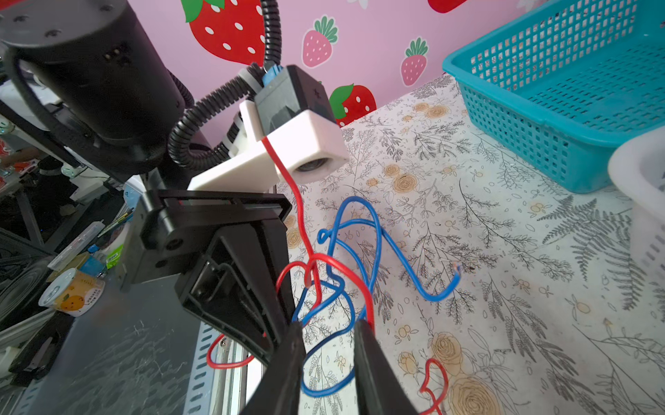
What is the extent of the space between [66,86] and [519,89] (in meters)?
0.540

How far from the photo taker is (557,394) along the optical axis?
182 millimetres

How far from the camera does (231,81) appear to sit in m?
0.128

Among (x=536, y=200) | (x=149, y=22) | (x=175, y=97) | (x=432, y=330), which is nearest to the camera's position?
(x=175, y=97)

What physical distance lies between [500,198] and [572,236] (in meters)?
0.075

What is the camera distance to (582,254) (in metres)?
0.230

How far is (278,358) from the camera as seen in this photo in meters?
0.072

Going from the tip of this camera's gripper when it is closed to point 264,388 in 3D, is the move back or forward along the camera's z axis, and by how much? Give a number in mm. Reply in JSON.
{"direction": "back", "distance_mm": 32}

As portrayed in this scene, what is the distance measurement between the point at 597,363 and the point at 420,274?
0.144 m

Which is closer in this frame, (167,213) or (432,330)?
(167,213)

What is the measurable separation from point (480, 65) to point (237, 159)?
0.415m

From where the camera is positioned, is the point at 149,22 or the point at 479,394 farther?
the point at 149,22

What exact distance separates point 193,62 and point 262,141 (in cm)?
50.7

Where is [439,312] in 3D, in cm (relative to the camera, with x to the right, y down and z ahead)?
(11.8, 11.0, 24.7)

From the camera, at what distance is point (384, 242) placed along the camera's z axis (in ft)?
1.062

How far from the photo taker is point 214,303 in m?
0.147

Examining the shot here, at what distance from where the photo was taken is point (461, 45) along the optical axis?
1.824 ft

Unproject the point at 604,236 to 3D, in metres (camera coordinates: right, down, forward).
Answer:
(0.275, 0.032, 0.232)

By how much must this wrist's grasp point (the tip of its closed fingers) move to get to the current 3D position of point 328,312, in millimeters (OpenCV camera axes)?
(0, 81, 199)

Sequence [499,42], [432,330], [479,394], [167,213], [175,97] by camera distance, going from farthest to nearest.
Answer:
[499,42] → [432,330] → [479,394] → [175,97] → [167,213]

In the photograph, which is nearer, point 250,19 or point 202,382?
point 202,382

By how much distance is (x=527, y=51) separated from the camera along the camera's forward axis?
1.190 ft

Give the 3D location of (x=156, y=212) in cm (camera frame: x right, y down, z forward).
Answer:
(-8.4, 0.5, 11.3)

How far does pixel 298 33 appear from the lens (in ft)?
1.584

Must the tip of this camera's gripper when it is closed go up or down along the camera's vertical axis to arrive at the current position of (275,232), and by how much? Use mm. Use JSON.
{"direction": "up", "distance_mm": 32}

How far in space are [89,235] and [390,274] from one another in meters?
0.737

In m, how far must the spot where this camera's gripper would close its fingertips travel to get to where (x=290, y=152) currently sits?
0.075
